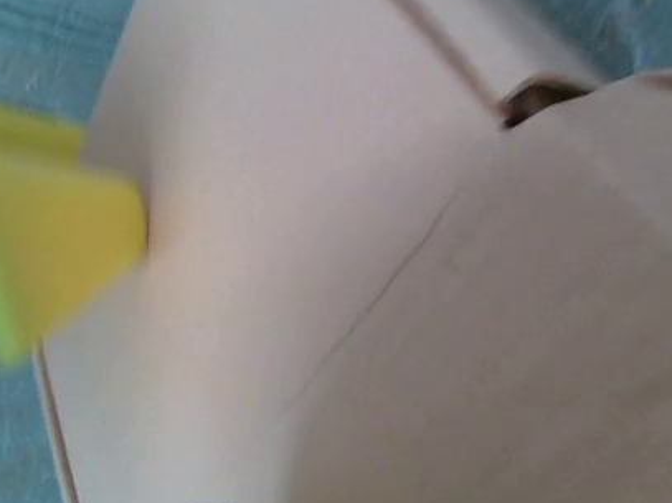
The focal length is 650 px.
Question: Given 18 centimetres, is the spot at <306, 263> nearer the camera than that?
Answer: Yes

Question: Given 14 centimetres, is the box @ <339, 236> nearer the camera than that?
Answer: Yes

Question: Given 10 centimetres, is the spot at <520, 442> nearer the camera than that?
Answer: Yes

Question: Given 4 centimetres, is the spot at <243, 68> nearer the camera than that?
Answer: No

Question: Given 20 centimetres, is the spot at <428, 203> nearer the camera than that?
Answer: Yes

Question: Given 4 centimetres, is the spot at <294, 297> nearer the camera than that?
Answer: No

